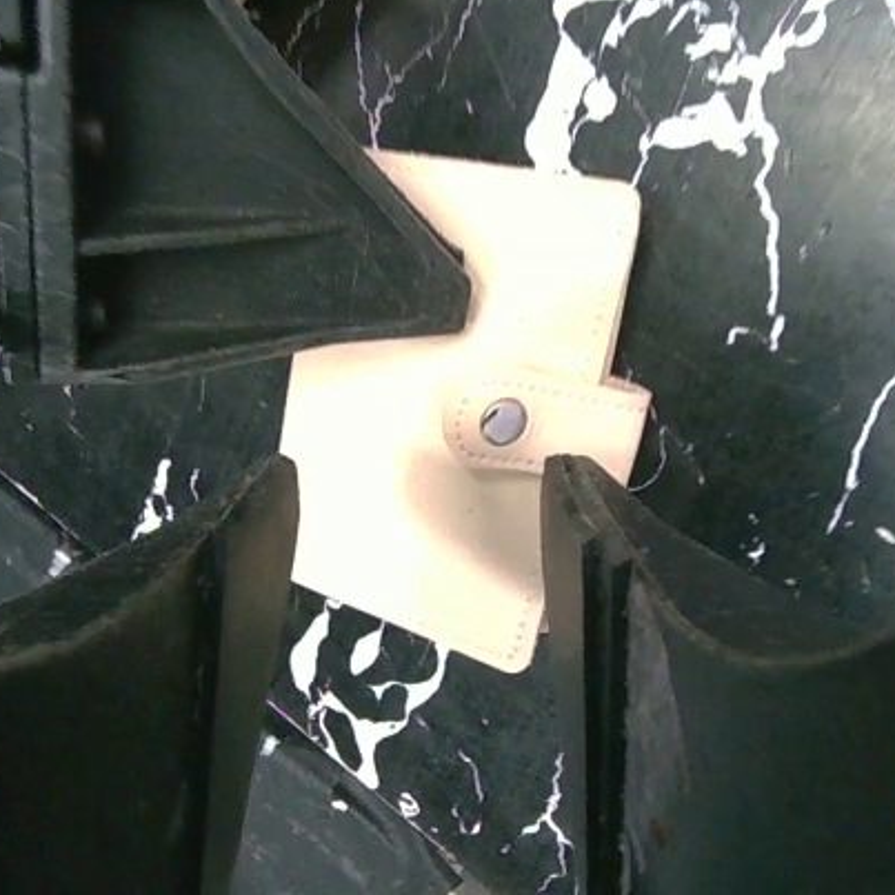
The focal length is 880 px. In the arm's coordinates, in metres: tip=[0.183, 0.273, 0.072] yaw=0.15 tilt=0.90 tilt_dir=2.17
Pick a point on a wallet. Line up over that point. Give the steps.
Wallet: pixel (416, 440)
Going straight down, the gripper lands at: (509, 434)
Error right in the picture: about -0.024 m
Error up in the picture: about -0.003 m
Picture right, in the arm's axes = (cos(yaw), sin(yaw)) = (cos(0.15), sin(0.15)) = (0.989, 0.149)
Picture up, in the arm's axes = (-sin(yaw), cos(yaw)) = (-0.149, 0.989)
Move = error right * picture right + error up * picture up = -0.024 * (0.989, 0.149) + (-0.003) * (-0.149, 0.989) = (-0.023, -0.007) m
Target = tip + move = (0.183, 0.273) + (-0.023, -0.007) = (0.160, 0.266) m
Distance to move = sqrt((-0.023)^2 + (-0.007)^2) = 0.024 m
Lined up to begin with (within 0.02 m)? 0.024 >= 0.02, so no
